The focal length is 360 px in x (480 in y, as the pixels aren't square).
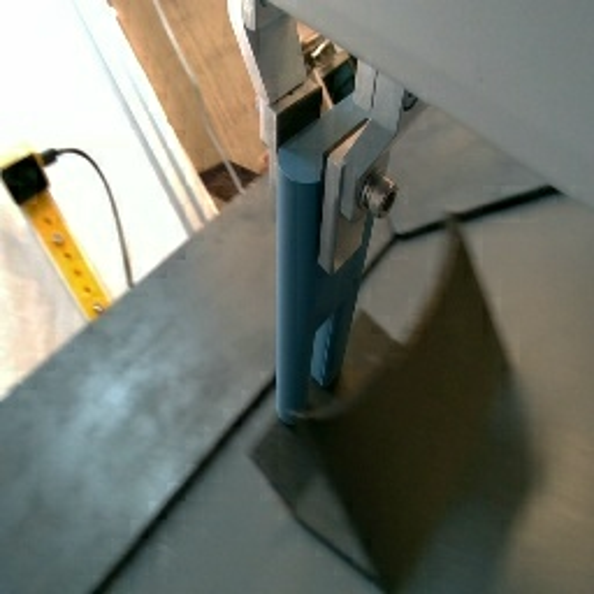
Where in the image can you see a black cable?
(117,212)

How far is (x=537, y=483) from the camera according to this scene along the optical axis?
0.15 m

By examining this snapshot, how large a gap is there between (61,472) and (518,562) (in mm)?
362

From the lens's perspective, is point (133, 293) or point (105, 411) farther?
point (133, 293)

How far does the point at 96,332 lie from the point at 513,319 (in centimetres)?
40.7

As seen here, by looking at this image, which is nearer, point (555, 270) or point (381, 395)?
point (381, 395)

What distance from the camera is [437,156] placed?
0.42m

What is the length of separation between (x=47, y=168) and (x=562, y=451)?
54.1 cm

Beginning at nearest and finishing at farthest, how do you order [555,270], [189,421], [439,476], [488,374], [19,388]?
[439,476] < [488,374] < [555,270] < [189,421] < [19,388]

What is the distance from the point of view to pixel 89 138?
519 millimetres

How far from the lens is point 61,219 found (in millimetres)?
463

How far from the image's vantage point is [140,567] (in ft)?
0.95

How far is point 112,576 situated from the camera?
29.6 centimetres

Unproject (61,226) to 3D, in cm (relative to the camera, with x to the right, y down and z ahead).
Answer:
(-29.4, -7.1, 46.2)

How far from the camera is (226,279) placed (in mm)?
445

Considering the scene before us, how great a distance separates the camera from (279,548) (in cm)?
21.1

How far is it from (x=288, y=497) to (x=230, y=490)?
0.09 meters

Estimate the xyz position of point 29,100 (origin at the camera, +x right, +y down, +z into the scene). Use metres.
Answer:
(-0.354, -0.202, 0.487)
